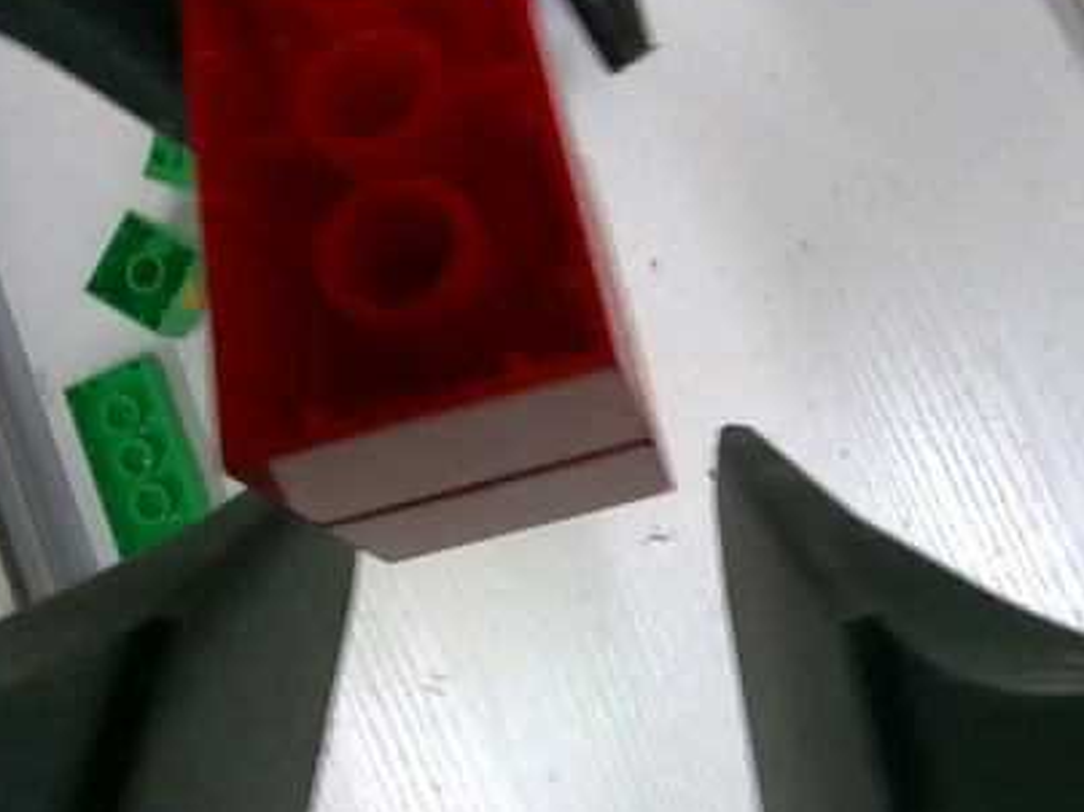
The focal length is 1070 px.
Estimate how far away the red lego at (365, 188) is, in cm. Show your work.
Real size ≈ 3.1 cm
Edge pixels: (204, 232), (563, 136)
Size in the image = √((563 - 204)² + (232 - 136)²) = 372 px
Depth = focal length × real size / size in the image = 1070 × 3.1 / 372 = 8.9 cm
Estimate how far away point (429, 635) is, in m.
0.344
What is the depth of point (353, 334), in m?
0.094
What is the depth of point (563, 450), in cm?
9.5
